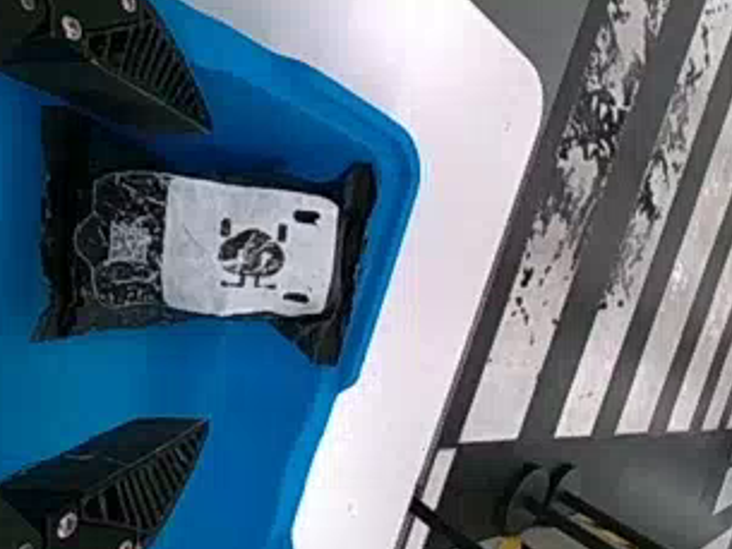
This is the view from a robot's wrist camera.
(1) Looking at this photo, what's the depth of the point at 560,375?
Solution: about 2195 mm
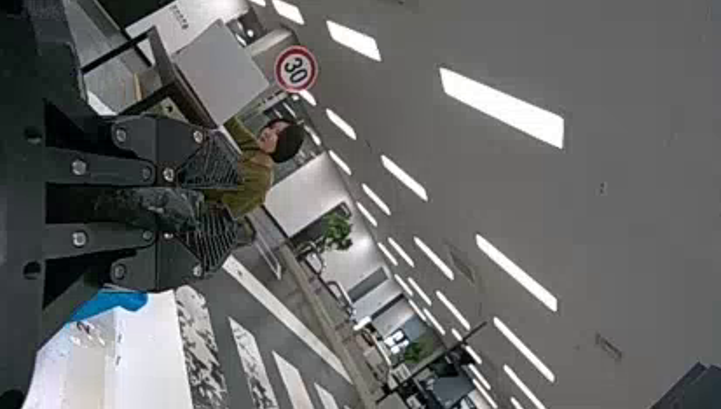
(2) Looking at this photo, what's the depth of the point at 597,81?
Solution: about 2091 mm
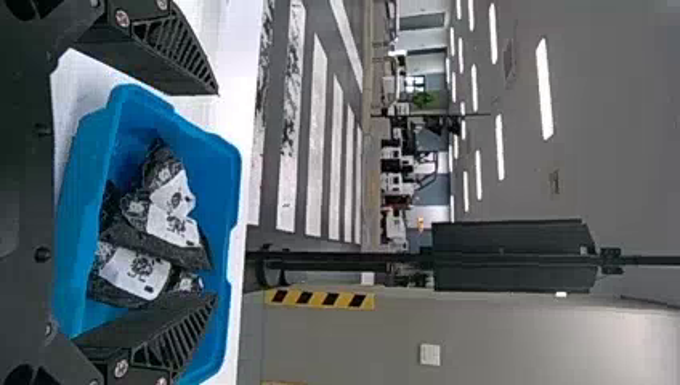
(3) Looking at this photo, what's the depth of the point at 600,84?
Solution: about 3099 mm
